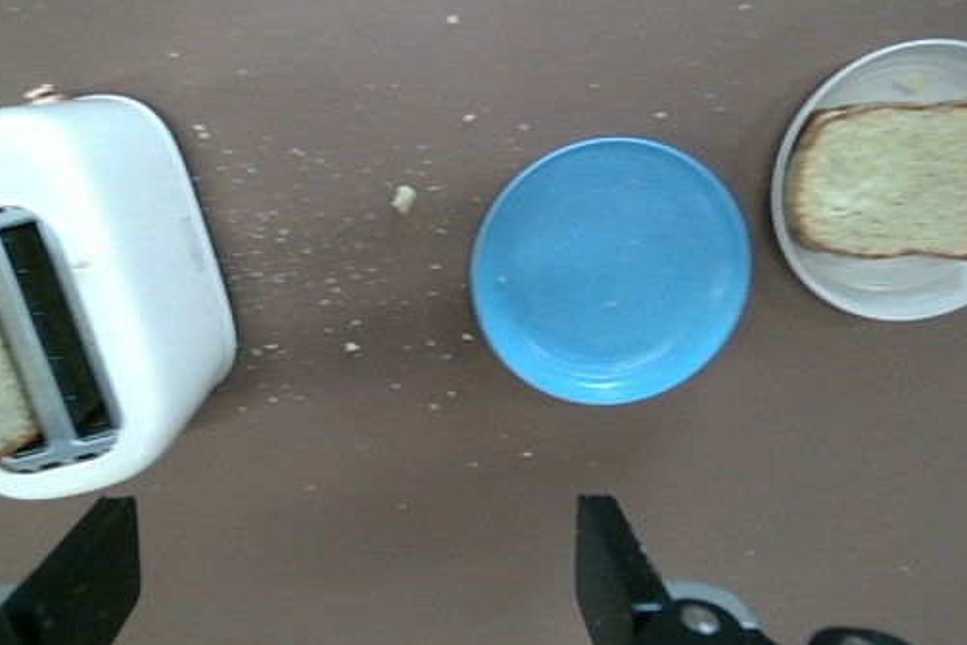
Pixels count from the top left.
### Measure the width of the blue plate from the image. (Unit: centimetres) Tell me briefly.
Roughly 20.0 centimeters.

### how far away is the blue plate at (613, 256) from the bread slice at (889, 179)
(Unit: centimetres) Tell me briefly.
19.6 centimeters

